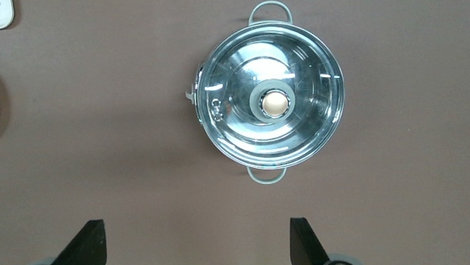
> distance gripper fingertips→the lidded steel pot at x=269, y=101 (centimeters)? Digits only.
31.8
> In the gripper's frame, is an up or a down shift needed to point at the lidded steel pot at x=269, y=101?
up
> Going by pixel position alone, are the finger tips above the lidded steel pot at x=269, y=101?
no
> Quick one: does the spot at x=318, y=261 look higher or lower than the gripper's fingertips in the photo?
lower
